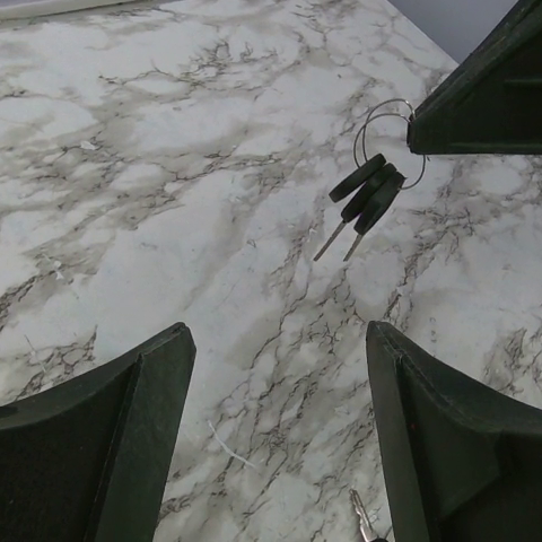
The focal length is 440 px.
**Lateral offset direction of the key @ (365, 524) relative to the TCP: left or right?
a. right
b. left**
a. right

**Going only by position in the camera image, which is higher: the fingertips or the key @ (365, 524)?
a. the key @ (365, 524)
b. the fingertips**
b. the fingertips

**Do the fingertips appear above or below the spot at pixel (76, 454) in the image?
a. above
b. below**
a. above

